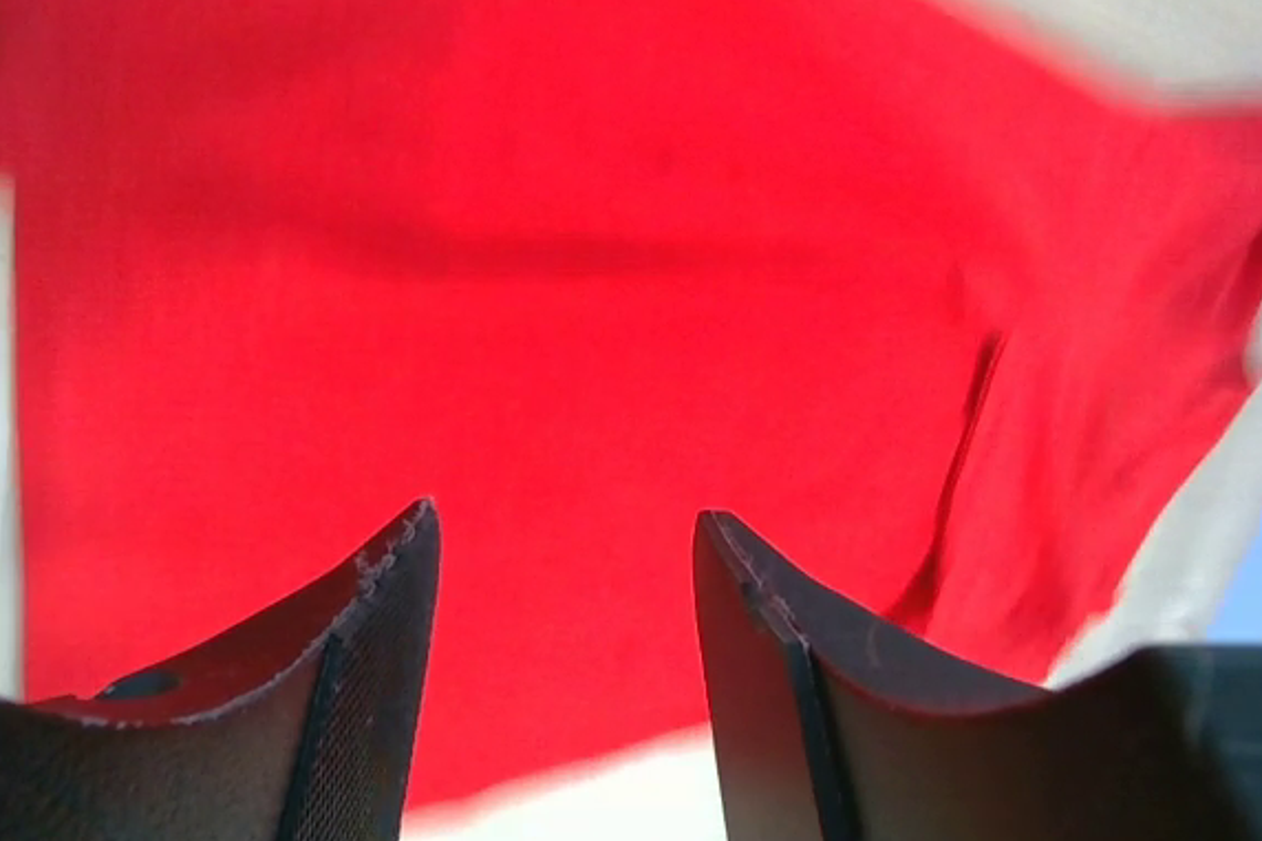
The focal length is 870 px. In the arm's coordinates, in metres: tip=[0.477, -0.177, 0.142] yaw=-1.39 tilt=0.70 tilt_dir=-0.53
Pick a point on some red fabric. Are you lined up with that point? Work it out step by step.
Red fabric: pixel (581, 213)
Going straight down, the gripper lands at: (368, 345)
Gap right in the image ≈ 0.068 m
Gap up in the image ≈ 0.034 m
Image right, in the arm's axes = (cos(yaw), sin(yaw)) = (cos(-1.39), sin(-1.39)) = (0.180, -0.984)
Image up, in the arm's axes = (-sin(yaw), cos(yaw)) = (0.984, 0.180)
Move = gap right · image right + gap up · image up = 0.068 · (0.180, -0.984) + 0.034 · (0.984, 0.180) = (0.046, -0.061) m
Goal = tip + move = (0.477, -0.177) + (0.046, -0.061) = (0.523, -0.238) m
Distance to move = √(0.046² + (-0.061)²) = 0.076 m
Lined up (within 0.02 m)? 0.076 ≥ 0.02, so no
